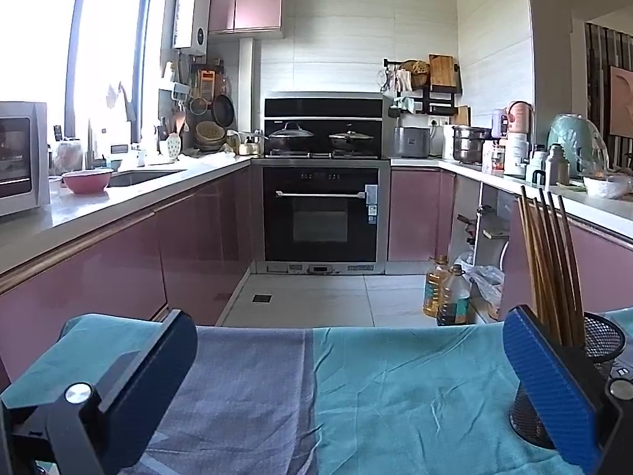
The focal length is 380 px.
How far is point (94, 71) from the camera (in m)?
1.58
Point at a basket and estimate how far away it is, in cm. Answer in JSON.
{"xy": [602, 338], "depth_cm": 26.8}
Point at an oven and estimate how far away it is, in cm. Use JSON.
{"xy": [323, 209], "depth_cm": 248.3}
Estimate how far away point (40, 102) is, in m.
0.63
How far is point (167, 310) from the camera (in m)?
1.12
